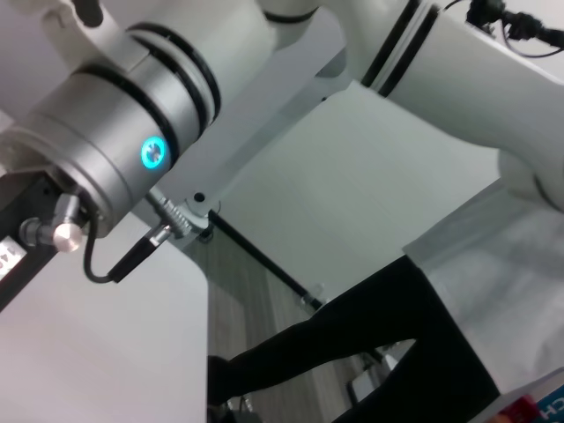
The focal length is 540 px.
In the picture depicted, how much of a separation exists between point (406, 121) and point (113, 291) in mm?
2247

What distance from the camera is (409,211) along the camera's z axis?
2780mm

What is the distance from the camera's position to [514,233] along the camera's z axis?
1065 millimetres

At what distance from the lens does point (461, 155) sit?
2648 mm

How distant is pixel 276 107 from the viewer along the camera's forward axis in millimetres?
650

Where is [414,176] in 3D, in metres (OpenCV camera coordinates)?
(0.689, -0.194, 2.682)

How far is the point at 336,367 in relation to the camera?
2.603 metres

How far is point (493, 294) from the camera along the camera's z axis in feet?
3.479

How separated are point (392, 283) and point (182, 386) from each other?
816 mm

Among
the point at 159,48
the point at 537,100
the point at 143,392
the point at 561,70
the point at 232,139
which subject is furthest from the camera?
the point at 561,70

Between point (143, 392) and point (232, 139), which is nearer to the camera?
point (143, 392)

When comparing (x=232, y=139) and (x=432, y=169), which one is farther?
(x=432, y=169)

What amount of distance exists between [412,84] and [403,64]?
0.012m

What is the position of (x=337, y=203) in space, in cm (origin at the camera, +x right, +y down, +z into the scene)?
(31.4, -6.4, 273.3)

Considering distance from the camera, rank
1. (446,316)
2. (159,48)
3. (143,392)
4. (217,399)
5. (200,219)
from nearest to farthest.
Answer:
1. (159,48)
2. (143,392)
3. (446,316)
4. (217,399)
5. (200,219)

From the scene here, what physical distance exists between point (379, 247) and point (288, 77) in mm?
2336

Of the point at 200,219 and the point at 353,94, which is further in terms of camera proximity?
the point at 353,94

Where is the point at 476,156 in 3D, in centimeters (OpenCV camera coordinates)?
(98.3, -29.1, 265.9)

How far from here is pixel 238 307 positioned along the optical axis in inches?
90.14

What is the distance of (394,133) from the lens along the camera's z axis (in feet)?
8.414

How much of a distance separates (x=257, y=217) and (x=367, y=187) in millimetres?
578

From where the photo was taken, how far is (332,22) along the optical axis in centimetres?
60.4

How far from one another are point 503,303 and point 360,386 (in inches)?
62.25
